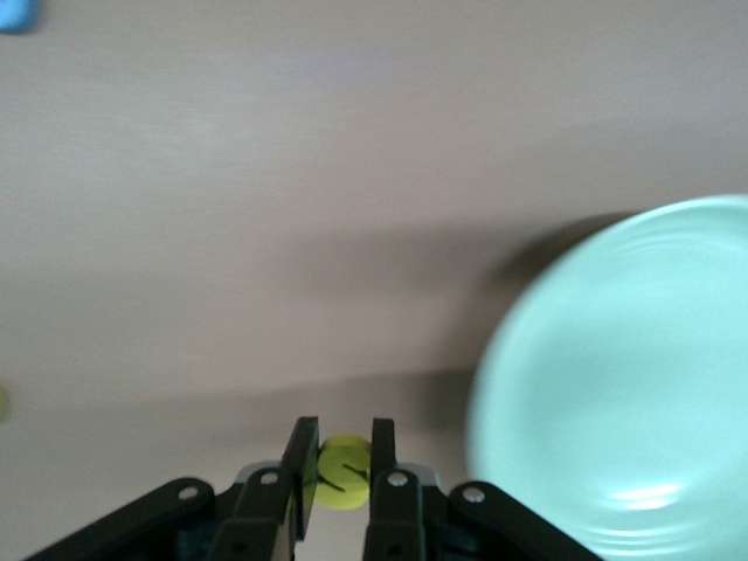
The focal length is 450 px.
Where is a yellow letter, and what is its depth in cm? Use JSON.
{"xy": [341, 473], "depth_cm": 15.3}
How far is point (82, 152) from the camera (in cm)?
19.4
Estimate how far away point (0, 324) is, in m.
0.207
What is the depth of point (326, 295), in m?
0.211
